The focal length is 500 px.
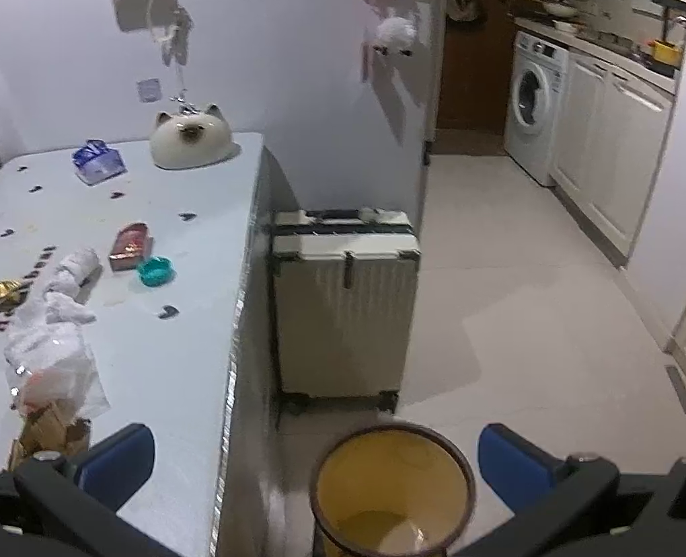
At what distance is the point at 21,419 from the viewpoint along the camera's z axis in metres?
0.461

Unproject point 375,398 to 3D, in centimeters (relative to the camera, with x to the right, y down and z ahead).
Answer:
(9.9, 35.5, 146.1)

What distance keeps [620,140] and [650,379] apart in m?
1.055

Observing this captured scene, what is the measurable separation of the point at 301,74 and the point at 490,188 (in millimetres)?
1855

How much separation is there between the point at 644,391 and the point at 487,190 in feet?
4.937

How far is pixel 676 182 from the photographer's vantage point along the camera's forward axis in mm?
1556

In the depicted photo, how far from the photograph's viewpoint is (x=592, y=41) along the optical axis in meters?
2.120

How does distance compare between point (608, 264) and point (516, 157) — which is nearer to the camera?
point (608, 264)

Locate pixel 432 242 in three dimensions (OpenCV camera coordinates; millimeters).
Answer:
(396, -163, 2205)

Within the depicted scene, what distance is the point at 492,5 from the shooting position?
2.838m

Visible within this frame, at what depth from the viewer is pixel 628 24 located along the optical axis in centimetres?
230.3

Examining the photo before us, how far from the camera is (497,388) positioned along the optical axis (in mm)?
1506

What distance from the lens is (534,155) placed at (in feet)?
9.113

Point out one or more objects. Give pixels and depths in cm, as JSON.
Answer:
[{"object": "table", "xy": [174, 375], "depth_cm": 53.0}, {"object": "washing machine", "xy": [535, 104], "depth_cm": 265.7}, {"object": "pale suitcase", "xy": [344, 301], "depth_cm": 119.8}, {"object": "cardboard", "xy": [50, 430], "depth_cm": 40.7}, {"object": "yellow bin", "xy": [393, 486], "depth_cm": 83.7}]

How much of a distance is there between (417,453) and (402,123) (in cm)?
78.2

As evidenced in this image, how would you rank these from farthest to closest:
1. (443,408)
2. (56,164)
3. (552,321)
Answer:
(552,321), (443,408), (56,164)

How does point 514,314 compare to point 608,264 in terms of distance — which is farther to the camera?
point 608,264

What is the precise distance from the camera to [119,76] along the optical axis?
1.051 meters
